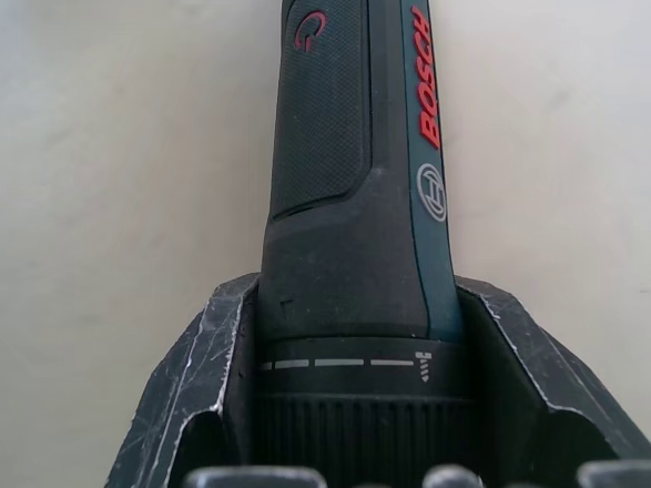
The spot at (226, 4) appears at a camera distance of 13 centimetres.
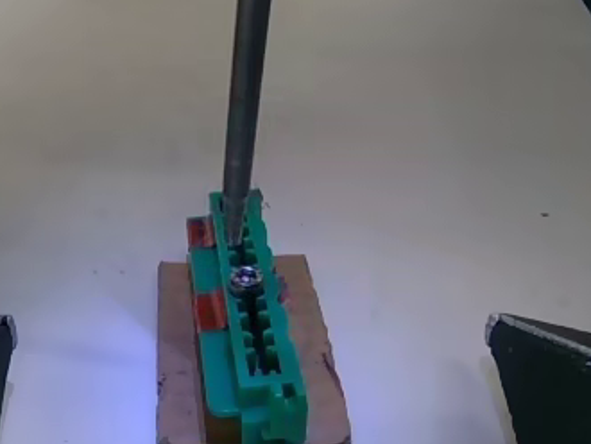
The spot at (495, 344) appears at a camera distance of 10 centimetres.
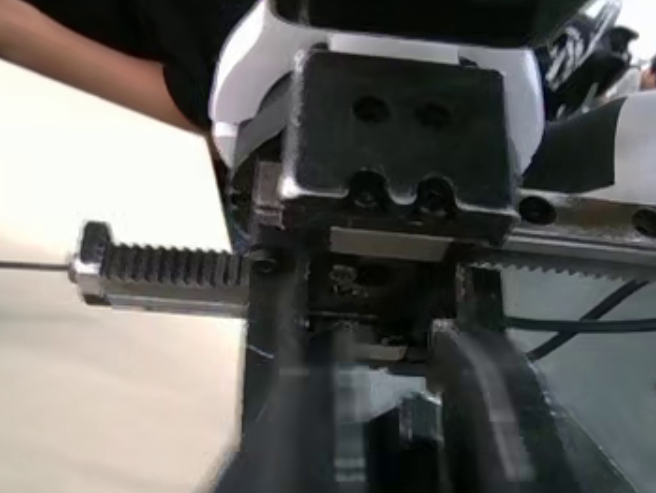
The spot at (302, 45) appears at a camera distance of 13 centimetres.
